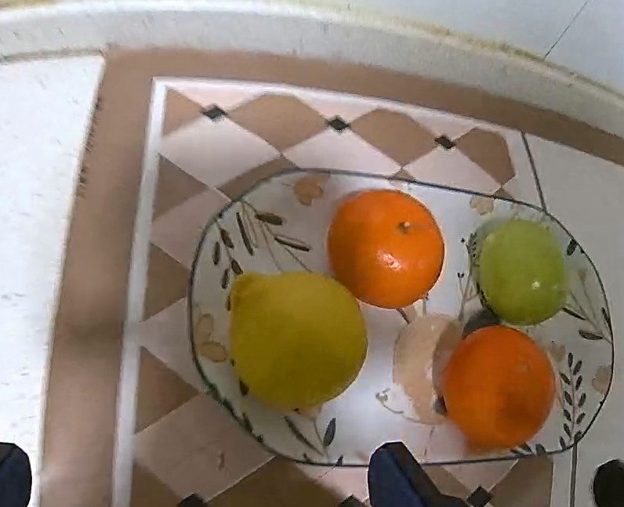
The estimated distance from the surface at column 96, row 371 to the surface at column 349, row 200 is 160 mm.
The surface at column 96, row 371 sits 226 mm from the camera.
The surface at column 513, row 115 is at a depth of 381 mm.
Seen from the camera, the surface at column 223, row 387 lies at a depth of 213 mm.
